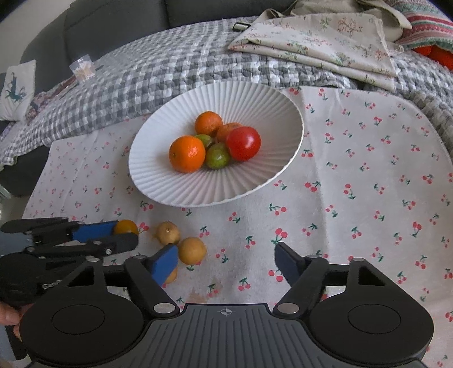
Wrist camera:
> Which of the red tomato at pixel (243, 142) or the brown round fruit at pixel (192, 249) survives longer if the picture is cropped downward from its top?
the brown round fruit
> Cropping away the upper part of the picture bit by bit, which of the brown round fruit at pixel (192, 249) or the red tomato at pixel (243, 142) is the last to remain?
the brown round fruit
